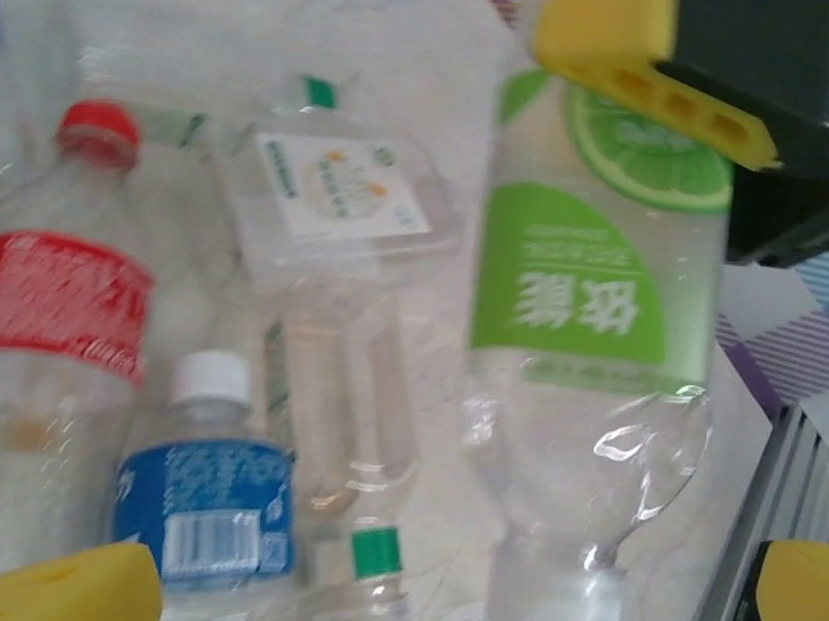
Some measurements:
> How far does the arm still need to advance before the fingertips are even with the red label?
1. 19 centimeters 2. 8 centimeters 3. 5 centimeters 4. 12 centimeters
4.
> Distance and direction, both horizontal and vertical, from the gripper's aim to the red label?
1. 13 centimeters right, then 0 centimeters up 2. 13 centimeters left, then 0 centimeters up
2.
